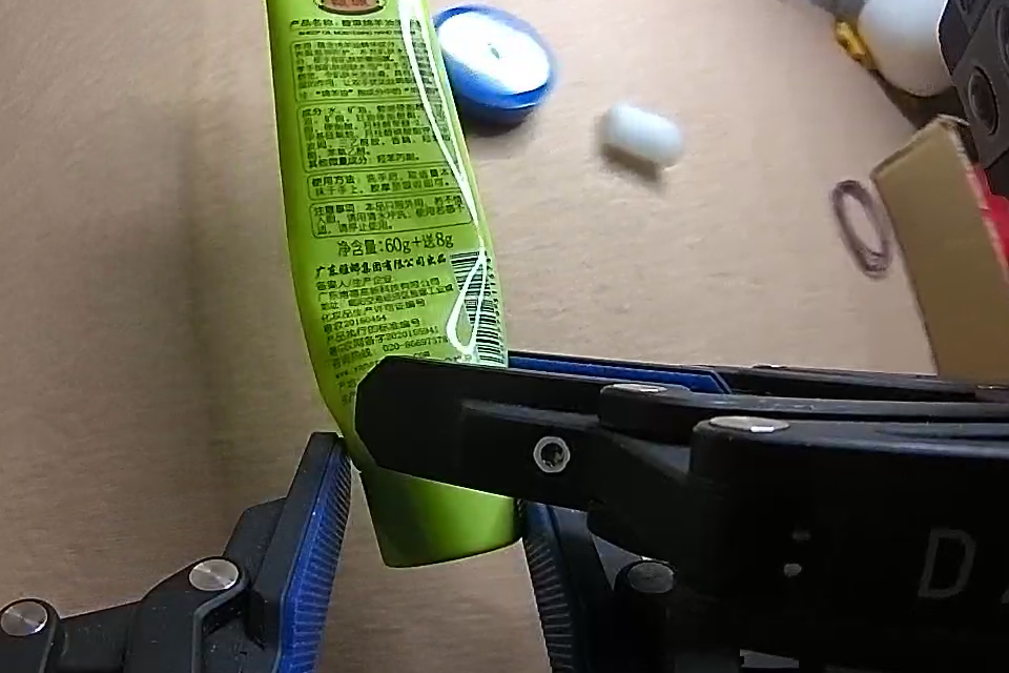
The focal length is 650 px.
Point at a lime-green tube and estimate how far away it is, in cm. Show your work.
Pixel: (390, 245)
Endpoints: (291, 269), (489, 237)
Size in pixels = sqrt((489 - 291)^2 + (269 - 237)^2) = 201 px
Actual size: about 4.0 cm
Distance = focal length * actual size / size in pixels = 650 * 4.0 / 201 = 12.9 cm
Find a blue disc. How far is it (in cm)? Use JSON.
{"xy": [495, 56], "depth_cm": 22.2}
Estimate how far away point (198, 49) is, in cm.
19.7
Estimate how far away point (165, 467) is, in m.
0.147
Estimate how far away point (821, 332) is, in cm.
25.0
